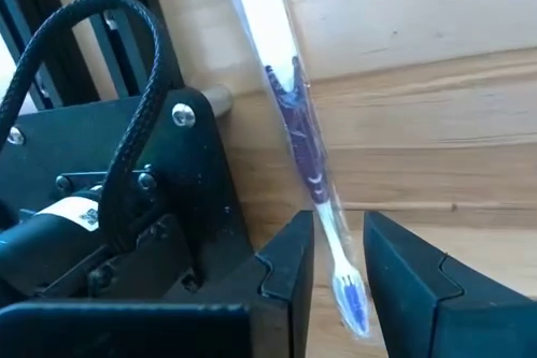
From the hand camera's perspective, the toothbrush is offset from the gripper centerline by 66 millimetres up.
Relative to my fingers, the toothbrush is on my left.
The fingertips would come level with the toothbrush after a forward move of 33 millimetres.
